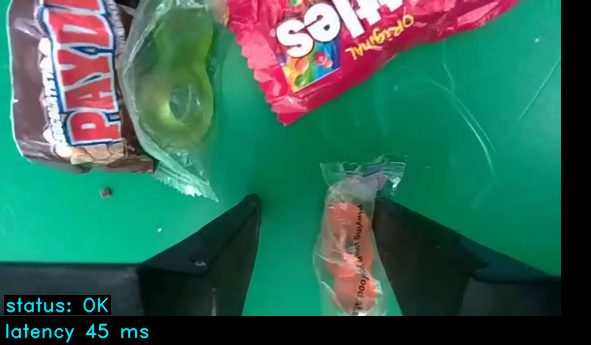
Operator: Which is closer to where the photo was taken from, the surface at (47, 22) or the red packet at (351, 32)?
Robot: surface at (47, 22)
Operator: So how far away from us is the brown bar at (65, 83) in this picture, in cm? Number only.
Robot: 6.8
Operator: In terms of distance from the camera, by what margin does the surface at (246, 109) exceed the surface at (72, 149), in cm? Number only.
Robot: 2.3
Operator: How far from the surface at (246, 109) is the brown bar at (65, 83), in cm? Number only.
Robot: 4.9
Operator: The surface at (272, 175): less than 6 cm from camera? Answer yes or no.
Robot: No
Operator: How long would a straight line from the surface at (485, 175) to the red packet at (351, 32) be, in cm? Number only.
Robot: 6.9
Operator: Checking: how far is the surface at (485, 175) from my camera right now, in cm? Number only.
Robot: 10.0
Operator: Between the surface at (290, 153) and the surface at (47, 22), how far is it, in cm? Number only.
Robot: 7.3
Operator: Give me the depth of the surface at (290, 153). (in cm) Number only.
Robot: 10.1
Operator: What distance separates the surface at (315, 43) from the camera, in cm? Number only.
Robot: 8.5
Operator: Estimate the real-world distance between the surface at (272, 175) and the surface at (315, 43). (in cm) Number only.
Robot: 4.7
